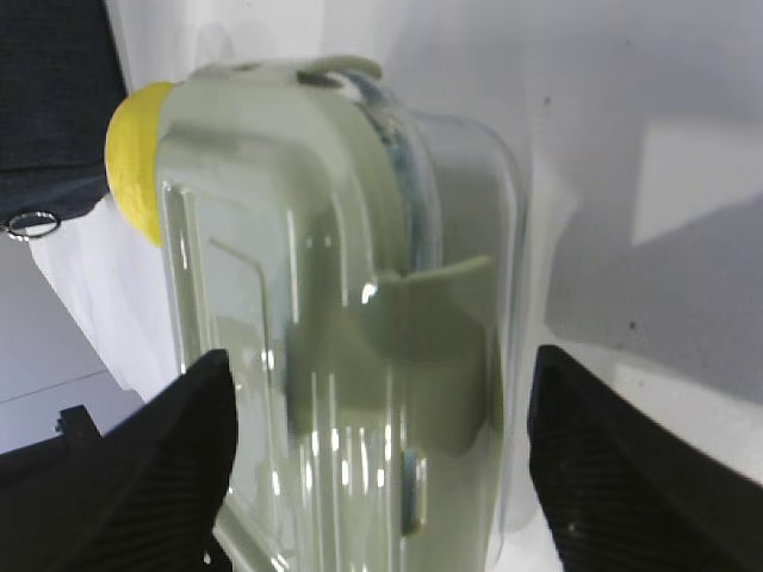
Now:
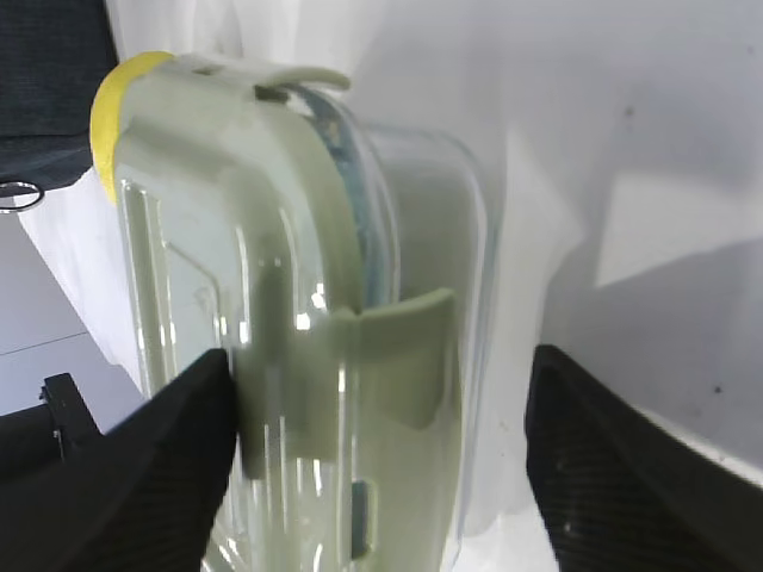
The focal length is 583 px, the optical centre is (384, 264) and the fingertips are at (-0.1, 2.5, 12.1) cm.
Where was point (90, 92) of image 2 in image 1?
[102, 125]
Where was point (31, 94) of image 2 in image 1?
[50, 128]
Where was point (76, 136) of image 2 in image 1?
[92, 166]
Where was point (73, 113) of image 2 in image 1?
[88, 145]
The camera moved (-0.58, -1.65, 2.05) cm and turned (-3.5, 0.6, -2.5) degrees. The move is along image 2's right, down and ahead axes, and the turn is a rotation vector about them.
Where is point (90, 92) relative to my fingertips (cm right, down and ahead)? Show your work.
In image 1: (102, 125)
Lens distortion: small
Without the rotation = (102, 125) rotated by (3.5, -0.6, 2.5) degrees = (97, 73)
Parallax in y = 73 − 92 = -19 px
Pixels from centre = 73 − 264 = -191 px
Depth = (focal length × move down − pixels from centre × move ahead) ÷ parallax = (583 × (-1.65) − (-191) × 2.05) ÷ (-19) = (-961.95 − (-391.55)) ÷ (-19) = -570.4 ÷ (-19) = 30.0 cm
Right of the camera = (x − centre x) × depth ÷ focal length = (90 − 384) × 30.0 ÷ 583 = -15.1 cm
Down from the camera = (y − centre y) × depth ÷ focal length = (92 − 264) × 30.0 ÷ 583 = -8.9 cm
Offset = (right, down, depth) − fingertips = (-15.1, -8.9, 30.0) − (-0.1, 2.5, 12.1) = (-15.0, -11.4, 17.9) cm
If I closed now, would that point be between the fingertips? no
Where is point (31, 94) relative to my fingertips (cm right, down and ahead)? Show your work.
In image 1: (50, 128)
Lens distortion: small
Without the rotation = (50, 128) rotated by (3.5, -0.6, 2.5) degrees = (43, 74)
Parallax in y = 74 − 94 = -20 px
Pixels from centre = 74 − 264 = -190 px
Depth = (focal length × move down − pixels from centre × move ahead) ÷ parallax = (583 × (-1.65) − (-190) × 2.05) ÷ (-20) = (-961.95 − (-389.5)) ÷ (-20) = -572.45 ÷ (-20) = 28.6 cm
Right of the camera ≈ -17.1 cm
Down from the camera ≈ -8.2 cm
Offset = (right, down, depth) − fingertips = (-17.1, -8.2, 28.6) − (-0.1, 2.5, 12.1) = (-17.0, -10.7, 16.5) cm
If I closed now, would that point be between the fingertips? no
